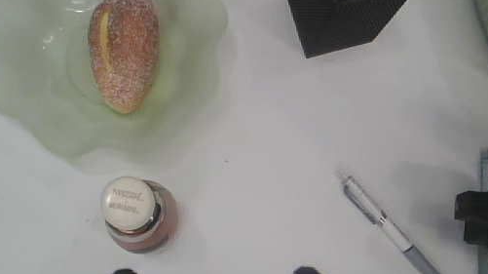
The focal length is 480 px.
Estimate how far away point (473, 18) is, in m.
0.497
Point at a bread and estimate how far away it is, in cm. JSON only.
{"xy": [123, 35], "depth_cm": 41.1}
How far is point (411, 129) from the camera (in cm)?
47.5
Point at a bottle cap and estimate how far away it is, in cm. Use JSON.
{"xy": [127, 201], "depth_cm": 28.6}
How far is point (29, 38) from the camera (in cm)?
45.7
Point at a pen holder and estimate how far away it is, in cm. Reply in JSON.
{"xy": [326, 17], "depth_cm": 40.8}
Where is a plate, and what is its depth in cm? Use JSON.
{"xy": [34, 16], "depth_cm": 45.8}
